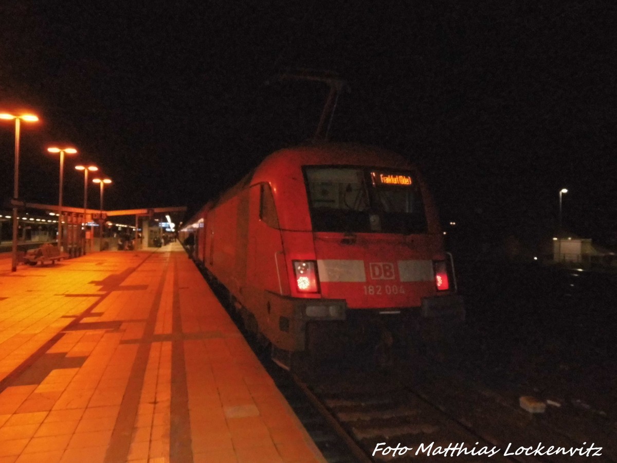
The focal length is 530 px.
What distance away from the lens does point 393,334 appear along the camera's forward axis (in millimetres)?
5996

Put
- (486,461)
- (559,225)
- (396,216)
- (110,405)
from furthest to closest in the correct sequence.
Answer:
(559,225) → (396,216) → (110,405) → (486,461)

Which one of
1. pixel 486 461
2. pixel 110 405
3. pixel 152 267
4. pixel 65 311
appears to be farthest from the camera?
pixel 152 267

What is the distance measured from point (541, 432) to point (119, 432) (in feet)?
13.0

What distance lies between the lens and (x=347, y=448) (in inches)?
188

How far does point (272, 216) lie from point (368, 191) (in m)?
1.27

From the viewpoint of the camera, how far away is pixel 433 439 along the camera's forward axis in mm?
4879

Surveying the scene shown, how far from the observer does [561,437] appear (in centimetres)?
491

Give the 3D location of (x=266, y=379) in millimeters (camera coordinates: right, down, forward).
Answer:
(-527, 1843, 6551)

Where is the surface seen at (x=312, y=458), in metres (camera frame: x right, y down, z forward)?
(0.04, 1.85, 4.30)

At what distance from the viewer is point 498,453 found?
458cm

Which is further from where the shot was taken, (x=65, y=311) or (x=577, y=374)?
(x=65, y=311)

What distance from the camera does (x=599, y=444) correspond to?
480cm

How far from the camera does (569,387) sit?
6.74 meters

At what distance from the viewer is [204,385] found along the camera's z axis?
248 inches

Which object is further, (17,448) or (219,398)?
(219,398)

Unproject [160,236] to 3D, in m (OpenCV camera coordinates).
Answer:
(-17.16, 0.57, 61.22)

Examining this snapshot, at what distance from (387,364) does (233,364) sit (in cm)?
238

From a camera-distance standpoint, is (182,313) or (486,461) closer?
(486,461)

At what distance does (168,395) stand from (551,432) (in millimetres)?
3957

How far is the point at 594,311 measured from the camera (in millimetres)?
13828

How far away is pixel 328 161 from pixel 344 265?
1457 millimetres

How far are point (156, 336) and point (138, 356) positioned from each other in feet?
4.85
